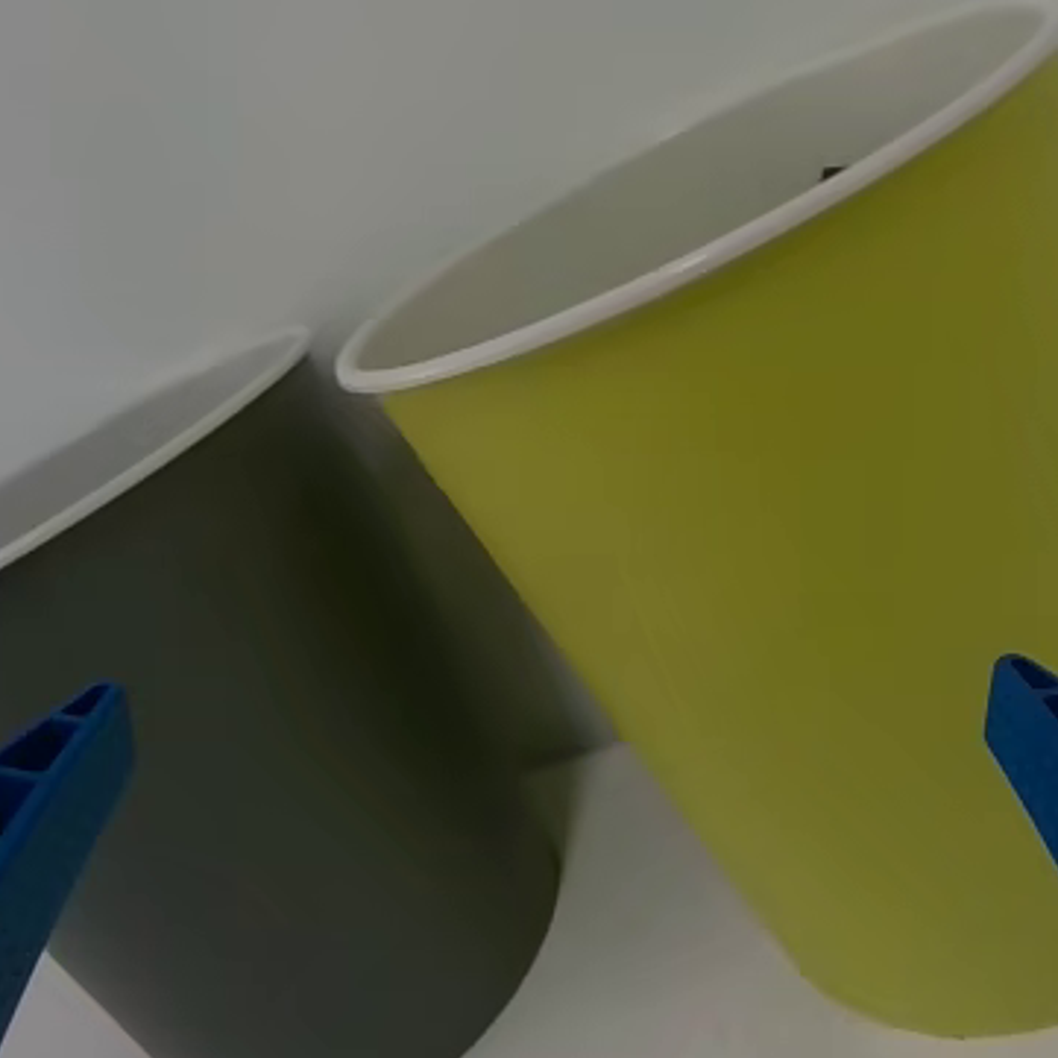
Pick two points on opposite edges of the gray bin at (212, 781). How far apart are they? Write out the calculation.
Physical span ≈ 28.9 cm
Opposite edges: (19, 472), (476, 1041)
Span in pixels = sqrt((476 - 19)^2 + (1041 - 472)^2) = 730 px
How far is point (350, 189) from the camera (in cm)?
42.5
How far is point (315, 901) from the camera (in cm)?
36.4
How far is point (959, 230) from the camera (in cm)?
22.6
